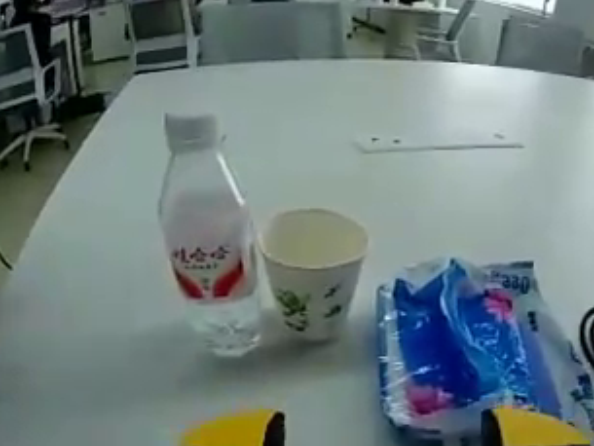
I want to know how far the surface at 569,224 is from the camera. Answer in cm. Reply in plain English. The camera is separated from the surface at 569,224 by 41.3 cm.
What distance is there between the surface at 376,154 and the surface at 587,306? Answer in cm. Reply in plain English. A straight line from the surface at 376,154 to the surface at 587,306 would be 34.7 cm long.
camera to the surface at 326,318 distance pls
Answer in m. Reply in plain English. From where the picture was taken, the surface at 326,318 is about 0.281 m away.
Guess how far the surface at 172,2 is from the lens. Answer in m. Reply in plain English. From the lens, the surface at 172,2 is about 2.311 m away.
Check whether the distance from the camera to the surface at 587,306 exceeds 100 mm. yep
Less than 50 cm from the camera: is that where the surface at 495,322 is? yep
